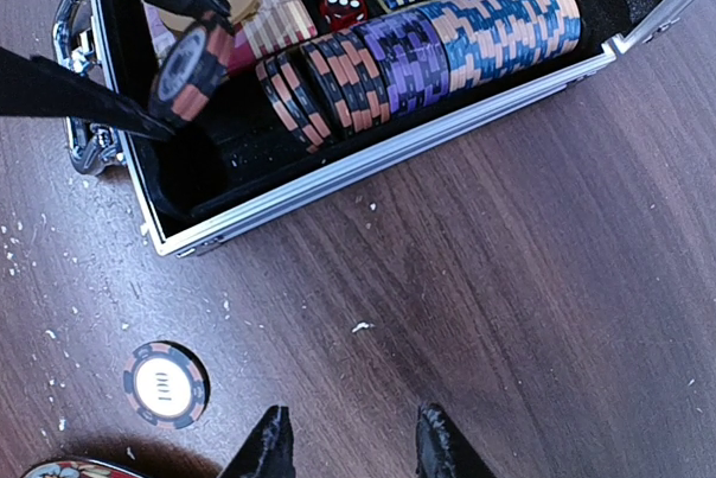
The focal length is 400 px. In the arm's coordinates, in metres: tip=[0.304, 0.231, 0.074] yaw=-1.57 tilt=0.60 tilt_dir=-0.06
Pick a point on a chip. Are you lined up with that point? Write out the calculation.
Chip: at (166, 383)
Spot straight below the gripper: (349, 371)
Offset right in the picture ~ -0.078 m
Offset up in the picture ~ -0.008 m
Picture right, in the arm's axes = (cos(yaw), sin(yaw)) = (cos(-1.57), sin(-1.57)) = (0.001, -1.000)
Picture up, in the arm's axes = (-sin(yaw), cos(yaw)) = (1.000, 0.001)
Move = offset right * picture right + offset up * picture up = -0.078 * (0.001, -1.000) + (-0.008) * (1.000, 0.001) = (-0.008, 0.078) m
Target = tip + move = (0.304, 0.231) + (-0.008, 0.078) = (0.296, 0.309) m
Distance to move = sqrt((-0.008)**2 + 0.078**2) = 0.078 m
Lined up (within 0.02 m)? 0.078 >= 0.02, so no
